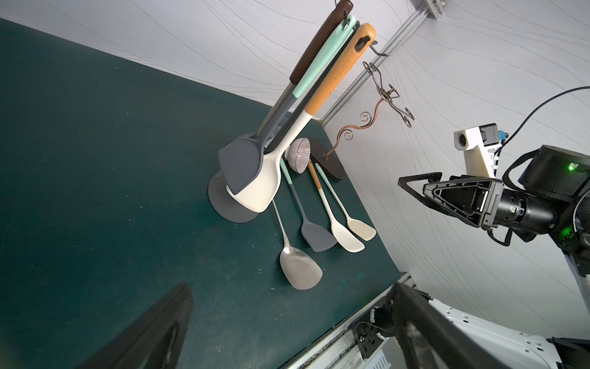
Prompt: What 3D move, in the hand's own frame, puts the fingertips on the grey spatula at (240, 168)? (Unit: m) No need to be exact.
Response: Left 0.09 m, down 0.07 m and forward 0.29 m.

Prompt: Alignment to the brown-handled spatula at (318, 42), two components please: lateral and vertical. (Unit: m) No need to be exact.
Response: Right 0.04 m and up 0.11 m.

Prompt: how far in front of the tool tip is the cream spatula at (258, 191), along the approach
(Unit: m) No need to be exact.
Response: Roughly 0.28 m.

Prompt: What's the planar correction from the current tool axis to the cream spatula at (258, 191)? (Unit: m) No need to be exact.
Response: Left 0.06 m and down 0.11 m.

